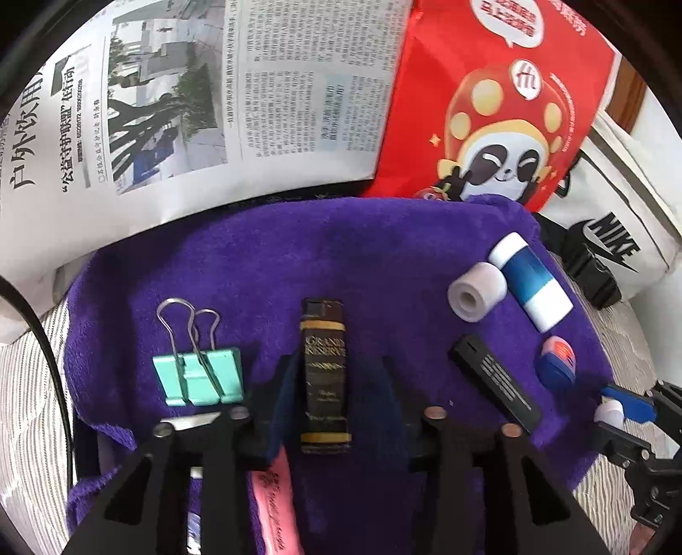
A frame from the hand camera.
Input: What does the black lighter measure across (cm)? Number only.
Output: 1.9
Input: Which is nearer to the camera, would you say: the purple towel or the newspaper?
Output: newspaper
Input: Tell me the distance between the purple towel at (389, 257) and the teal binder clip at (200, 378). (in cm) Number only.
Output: 13.4
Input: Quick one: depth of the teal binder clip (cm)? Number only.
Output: 10.3
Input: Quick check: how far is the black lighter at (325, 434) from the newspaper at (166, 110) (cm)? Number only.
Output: 16.7
